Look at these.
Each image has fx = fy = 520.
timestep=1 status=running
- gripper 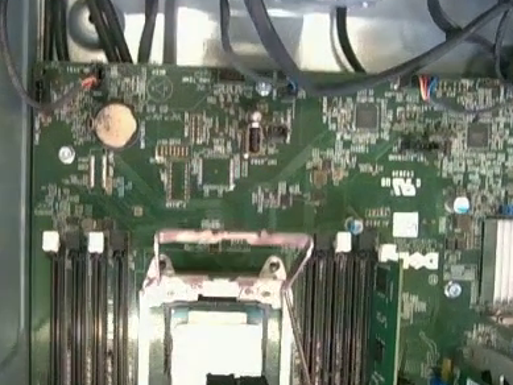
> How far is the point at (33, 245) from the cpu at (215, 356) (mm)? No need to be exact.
105
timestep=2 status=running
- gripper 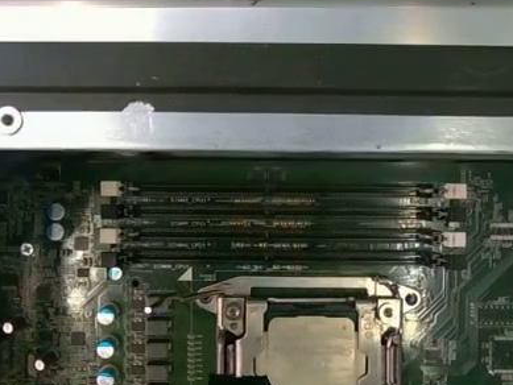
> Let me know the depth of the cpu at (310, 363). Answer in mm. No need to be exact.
238
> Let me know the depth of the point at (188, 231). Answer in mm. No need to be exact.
240
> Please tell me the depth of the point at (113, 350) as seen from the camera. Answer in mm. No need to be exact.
236
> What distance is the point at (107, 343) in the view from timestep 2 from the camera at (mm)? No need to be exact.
230
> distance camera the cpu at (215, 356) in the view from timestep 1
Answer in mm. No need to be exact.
254
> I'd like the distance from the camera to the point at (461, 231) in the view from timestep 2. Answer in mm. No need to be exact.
235
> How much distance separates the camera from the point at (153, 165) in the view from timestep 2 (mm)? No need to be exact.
240
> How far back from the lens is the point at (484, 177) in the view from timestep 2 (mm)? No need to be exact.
253
